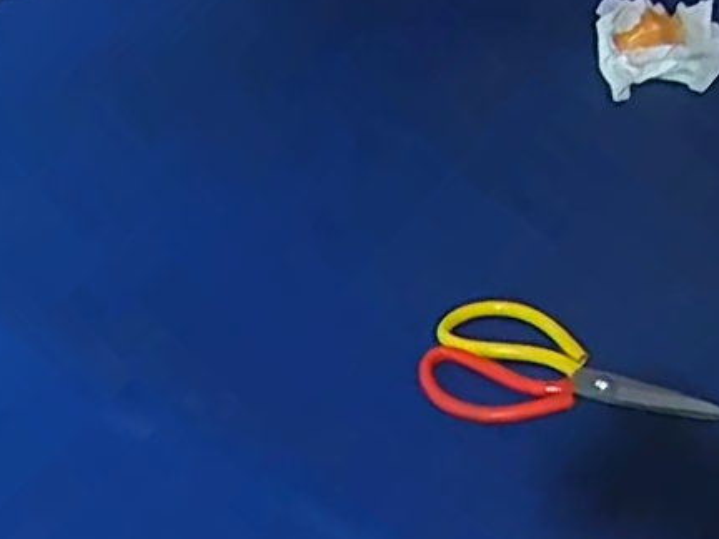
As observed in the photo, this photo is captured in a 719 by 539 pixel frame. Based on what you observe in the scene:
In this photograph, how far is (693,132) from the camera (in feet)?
3.187

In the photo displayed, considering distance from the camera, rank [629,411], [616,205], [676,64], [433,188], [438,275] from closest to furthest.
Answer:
[629,411] → [676,64] → [616,205] → [433,188] → [438,275]

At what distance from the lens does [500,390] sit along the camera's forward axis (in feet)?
2.137

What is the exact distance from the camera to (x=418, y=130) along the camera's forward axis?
116.5cm

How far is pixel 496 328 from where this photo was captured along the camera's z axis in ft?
2.269

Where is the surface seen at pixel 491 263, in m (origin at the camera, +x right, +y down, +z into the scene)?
(0.178, -0.008, 1.283)

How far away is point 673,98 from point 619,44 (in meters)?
0.077

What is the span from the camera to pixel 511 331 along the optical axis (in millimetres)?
688

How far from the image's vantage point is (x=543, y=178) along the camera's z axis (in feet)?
3.657

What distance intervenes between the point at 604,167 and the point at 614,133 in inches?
2.58

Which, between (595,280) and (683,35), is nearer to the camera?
(683,35)

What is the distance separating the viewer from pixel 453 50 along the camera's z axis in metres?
1.053

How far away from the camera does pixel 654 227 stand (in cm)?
112.0

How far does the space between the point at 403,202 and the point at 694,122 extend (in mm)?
421

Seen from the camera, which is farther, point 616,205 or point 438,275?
point 438,275

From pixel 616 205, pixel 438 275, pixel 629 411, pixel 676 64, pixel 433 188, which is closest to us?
pixel 629 411

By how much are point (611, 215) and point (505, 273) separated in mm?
203

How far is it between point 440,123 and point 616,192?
0.730ft

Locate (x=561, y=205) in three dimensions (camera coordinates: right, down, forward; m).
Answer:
(0.243, -0.077, 1.142)

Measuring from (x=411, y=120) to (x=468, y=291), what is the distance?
0.297 metres

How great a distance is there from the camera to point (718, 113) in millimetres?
977

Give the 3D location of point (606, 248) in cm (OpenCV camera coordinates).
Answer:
(30.8, -2.6, 117.9)

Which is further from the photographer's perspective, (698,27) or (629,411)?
(698,27)
